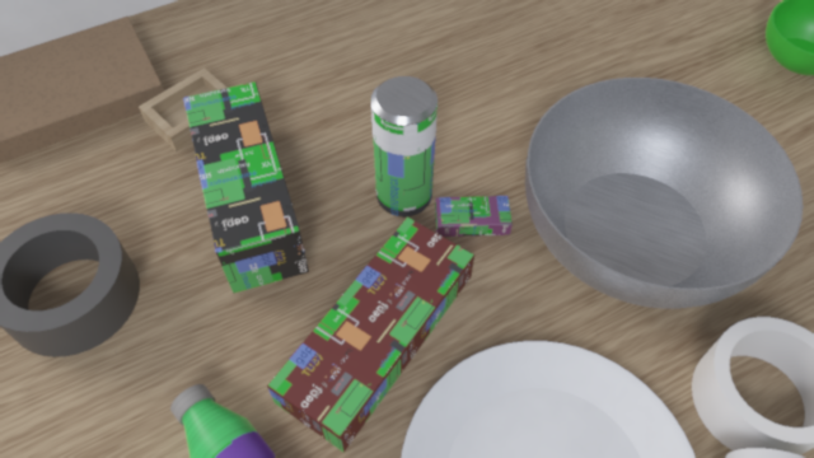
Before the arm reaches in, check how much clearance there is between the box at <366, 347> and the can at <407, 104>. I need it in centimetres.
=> approximately 2.3 centimeters
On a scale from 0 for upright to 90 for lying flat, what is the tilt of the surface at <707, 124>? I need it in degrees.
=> approximately 14 degrees
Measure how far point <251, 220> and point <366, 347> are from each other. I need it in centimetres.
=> approximately 14.0 centimeters
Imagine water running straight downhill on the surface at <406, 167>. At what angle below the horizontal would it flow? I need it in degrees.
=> approximately 90 degrees
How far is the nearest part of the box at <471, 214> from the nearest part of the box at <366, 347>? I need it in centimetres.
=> approximately 1.9 centimeters
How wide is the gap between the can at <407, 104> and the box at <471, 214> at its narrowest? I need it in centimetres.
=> approximately 0.5 centimeters
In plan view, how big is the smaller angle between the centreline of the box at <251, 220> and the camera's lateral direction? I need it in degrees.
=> approximately 72 degrees
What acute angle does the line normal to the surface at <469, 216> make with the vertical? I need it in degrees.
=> approximately 0 degrees
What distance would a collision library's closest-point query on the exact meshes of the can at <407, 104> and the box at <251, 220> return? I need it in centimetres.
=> approximately 7.9 centimeters
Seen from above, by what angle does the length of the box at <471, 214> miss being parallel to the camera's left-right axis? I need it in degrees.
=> approximately 2 degrees
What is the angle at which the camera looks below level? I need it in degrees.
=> approximately 56 degrees
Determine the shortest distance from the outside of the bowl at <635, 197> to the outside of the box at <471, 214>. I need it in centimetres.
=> approximately 2.3 centimeters
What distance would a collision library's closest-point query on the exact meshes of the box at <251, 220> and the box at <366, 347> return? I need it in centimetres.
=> approximately 5.2 centimeters
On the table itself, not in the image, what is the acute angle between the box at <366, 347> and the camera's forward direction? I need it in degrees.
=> approximately 34 degrees
